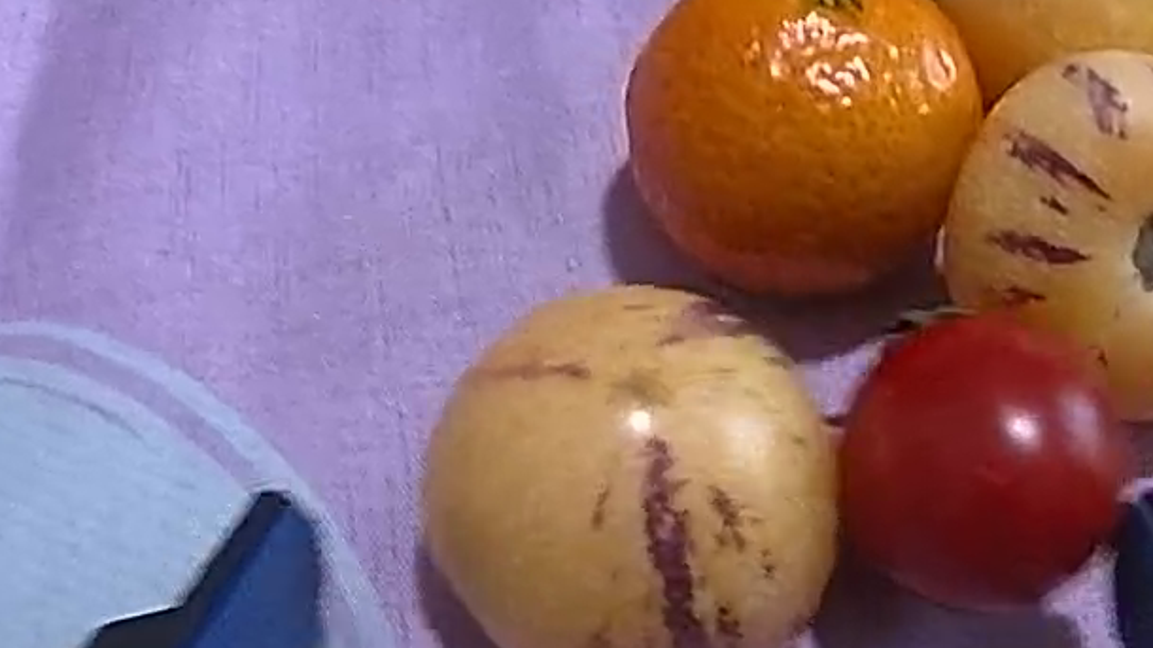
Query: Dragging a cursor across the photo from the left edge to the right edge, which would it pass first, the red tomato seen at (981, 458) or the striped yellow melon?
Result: the striped yellow melon
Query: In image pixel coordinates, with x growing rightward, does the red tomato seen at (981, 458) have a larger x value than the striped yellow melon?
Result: yes
